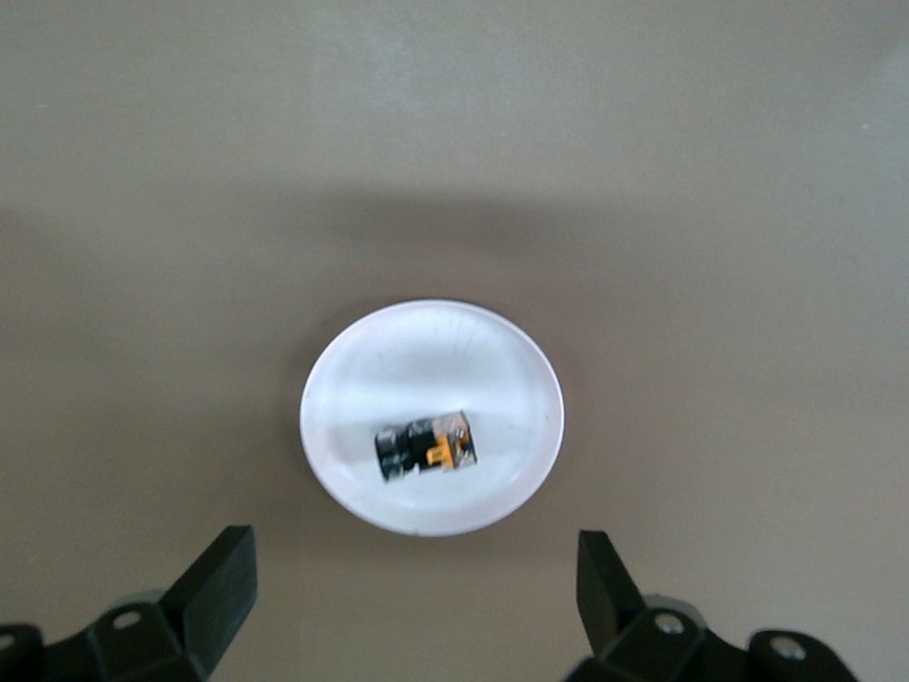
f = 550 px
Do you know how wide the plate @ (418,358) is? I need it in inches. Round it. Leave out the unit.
7
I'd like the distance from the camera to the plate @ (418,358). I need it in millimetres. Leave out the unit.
390
